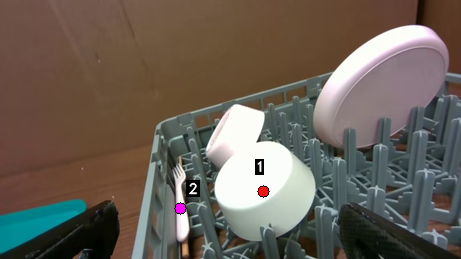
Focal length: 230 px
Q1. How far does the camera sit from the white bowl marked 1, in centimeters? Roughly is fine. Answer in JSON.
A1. {"result_cm": 23}

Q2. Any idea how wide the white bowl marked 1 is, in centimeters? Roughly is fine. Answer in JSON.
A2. {"result_cm": 11}

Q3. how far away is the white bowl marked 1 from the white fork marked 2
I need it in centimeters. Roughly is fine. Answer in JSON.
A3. {"result_cm": 14}

